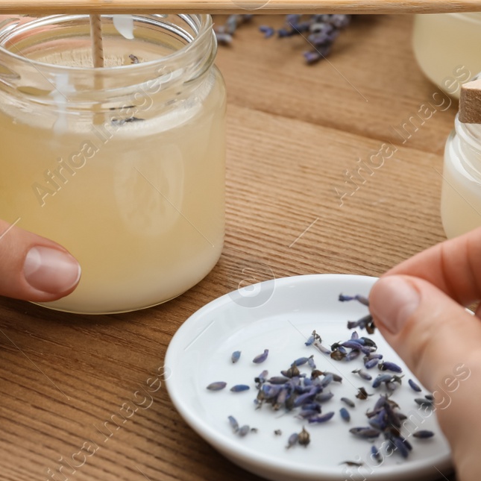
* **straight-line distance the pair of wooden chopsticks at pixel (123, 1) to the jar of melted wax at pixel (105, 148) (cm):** 3.8
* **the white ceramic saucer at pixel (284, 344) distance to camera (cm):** 44.6
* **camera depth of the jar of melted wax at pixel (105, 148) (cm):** 43.9
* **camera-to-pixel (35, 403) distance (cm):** 43.6
